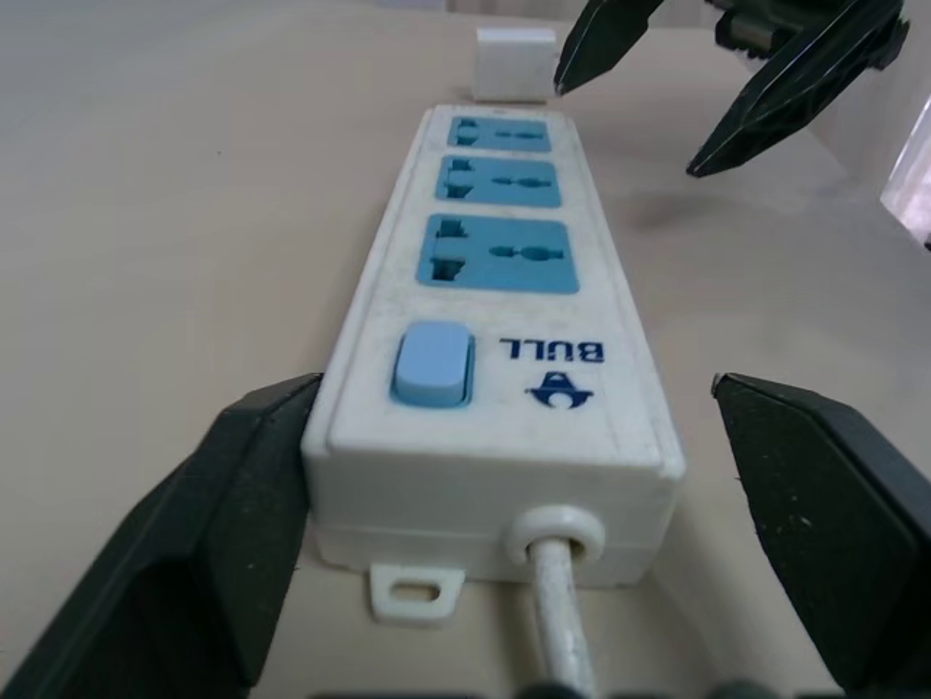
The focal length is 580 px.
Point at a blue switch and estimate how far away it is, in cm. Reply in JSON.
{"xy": [434, 357], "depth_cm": 9.7}
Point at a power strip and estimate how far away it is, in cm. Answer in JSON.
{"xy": [489, 418], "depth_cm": 9.1}
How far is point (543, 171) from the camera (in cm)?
17.1
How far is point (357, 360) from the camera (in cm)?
10.0
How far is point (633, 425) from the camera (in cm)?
9.2
